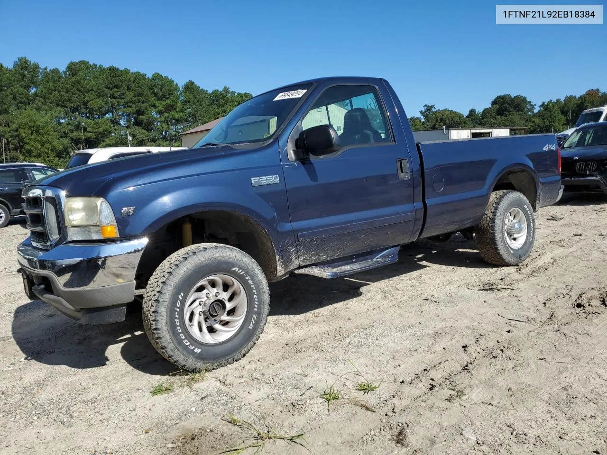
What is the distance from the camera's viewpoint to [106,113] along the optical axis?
63500 mm

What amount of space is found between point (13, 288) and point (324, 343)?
14.8 feet

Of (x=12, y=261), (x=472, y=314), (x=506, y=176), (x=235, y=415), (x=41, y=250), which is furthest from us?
(x=12, y=261)

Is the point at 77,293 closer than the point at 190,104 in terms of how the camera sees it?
Yes

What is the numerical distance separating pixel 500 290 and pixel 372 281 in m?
1.34

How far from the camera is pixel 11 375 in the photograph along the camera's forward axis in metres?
3.24

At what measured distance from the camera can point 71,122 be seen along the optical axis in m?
59.3

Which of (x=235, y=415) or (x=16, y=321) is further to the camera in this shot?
(x=16, y=321)

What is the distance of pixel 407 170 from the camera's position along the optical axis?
4.11 meters

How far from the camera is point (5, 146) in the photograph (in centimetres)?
5688

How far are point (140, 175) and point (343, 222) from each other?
1665mm

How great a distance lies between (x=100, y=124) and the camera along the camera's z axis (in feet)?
192

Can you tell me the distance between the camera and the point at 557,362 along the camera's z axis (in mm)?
2945

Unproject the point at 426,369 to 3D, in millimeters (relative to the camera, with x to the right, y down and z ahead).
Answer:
(812, 941, 2957)

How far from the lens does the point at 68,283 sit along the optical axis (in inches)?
109

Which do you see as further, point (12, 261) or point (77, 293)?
point (12, 261)

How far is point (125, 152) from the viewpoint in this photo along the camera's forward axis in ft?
33.5

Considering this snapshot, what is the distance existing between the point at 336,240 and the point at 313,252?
0.23 metres

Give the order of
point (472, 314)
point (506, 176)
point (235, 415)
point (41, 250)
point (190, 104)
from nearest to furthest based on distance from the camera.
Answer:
1. point (235, 415)
2. point (41, 250)
3. point (472, 314)
4. point (506, 176)
5. point (190, 104)

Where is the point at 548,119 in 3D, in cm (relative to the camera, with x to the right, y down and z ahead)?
(4130, -1819, 7525)

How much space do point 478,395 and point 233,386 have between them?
1.50m

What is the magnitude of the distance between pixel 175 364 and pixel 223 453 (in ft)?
3.26

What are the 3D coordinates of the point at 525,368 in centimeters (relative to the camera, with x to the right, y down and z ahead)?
(143, 91, 288)
